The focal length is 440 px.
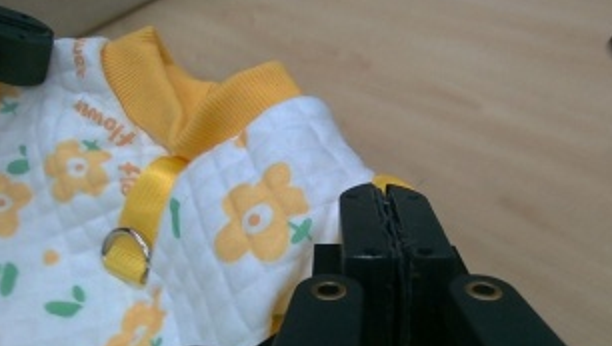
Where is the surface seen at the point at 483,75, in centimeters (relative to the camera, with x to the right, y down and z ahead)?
(10.2, -5.6, 24.4)

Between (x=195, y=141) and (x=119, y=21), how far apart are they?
0.723 ft

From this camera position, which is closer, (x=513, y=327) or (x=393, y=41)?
(x=513, y=327)

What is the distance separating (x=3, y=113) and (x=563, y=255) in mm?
244

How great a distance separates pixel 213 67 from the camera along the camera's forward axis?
0.922 feet

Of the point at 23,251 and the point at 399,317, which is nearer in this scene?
the point at 399,317

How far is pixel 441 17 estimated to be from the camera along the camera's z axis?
291mm

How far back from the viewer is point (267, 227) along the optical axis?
0.108 m

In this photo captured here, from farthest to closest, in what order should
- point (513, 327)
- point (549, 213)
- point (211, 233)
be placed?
point (549, 213) → point (211, 233) → point (513, 327)

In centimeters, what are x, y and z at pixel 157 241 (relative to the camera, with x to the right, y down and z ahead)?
(-5.0, 2.3, 15.2)

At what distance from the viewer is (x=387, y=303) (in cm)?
7.5

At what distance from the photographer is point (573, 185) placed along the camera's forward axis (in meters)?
0.184

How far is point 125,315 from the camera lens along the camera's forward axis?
150mm

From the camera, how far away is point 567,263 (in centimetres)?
16.0

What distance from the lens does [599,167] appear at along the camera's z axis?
0.189 m

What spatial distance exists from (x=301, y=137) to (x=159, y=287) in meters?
0.072

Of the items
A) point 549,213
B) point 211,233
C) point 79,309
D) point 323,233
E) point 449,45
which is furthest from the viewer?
point 449,45

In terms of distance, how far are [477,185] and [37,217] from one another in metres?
0.184

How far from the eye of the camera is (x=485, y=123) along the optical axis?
0.713 feet

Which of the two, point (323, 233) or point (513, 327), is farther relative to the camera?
point (323, 233)

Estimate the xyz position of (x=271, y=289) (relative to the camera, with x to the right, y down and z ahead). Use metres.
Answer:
(-0.008, 0.026, 0.099)

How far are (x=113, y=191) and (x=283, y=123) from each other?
80mm

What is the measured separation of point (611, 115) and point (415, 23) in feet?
0.440
